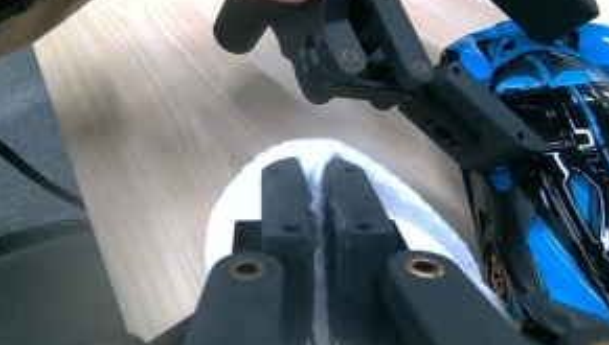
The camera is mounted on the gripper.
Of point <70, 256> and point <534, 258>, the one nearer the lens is point <534, 258>.
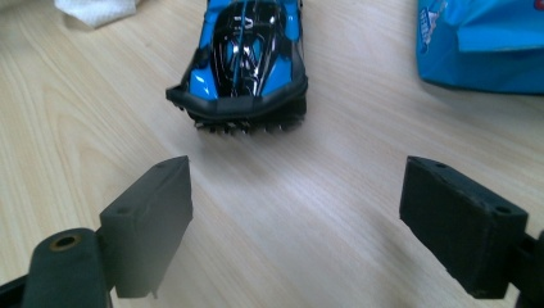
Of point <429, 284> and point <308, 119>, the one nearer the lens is point <429, 284>.
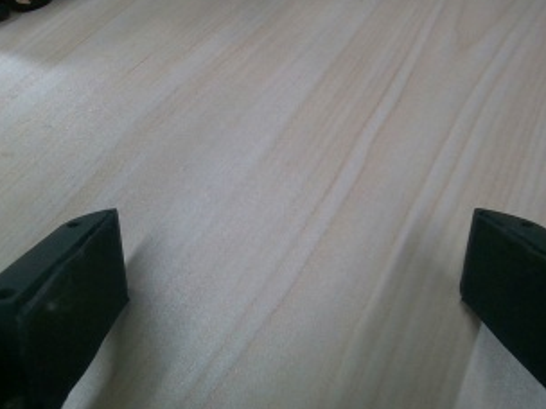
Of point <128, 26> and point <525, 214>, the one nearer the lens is point <525, 214>.
